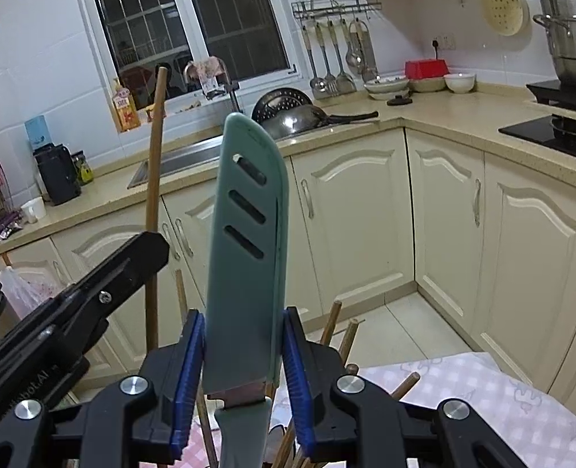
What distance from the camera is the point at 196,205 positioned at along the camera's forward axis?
1098 millimetres

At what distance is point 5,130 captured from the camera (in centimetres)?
112.9

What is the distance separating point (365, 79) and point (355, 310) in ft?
3.592

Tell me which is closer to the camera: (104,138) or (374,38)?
(104,138)

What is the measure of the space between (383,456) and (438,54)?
6.318ft

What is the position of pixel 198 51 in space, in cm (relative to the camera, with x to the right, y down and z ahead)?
(-40.2, -86.3, 147.7)

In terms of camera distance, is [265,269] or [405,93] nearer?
[265,269]

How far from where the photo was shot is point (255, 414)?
0.369 feet

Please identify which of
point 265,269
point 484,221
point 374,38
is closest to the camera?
point 265,269

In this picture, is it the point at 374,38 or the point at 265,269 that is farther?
the point at 374,38

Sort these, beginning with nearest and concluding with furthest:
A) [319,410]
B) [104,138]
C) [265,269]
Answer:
[319,410] < [265,269] < [104,138]

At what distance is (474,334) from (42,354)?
1285 mm

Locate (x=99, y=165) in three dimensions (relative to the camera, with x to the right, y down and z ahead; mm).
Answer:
(-870, -324, 1463)

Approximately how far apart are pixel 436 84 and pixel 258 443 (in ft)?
5.616

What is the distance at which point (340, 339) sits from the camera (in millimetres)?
1387

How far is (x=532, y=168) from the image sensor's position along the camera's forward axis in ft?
2.176

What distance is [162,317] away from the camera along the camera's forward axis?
1241mm

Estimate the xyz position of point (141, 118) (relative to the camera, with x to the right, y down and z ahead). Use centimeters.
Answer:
(-67.8, -54.7, 149.6)

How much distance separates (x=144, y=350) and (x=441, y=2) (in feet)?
6.743

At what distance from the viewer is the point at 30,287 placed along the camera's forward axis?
3.137ft

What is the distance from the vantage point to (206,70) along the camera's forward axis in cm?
127.3

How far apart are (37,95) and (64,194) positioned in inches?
21.59

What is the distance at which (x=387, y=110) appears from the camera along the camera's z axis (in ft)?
4.227
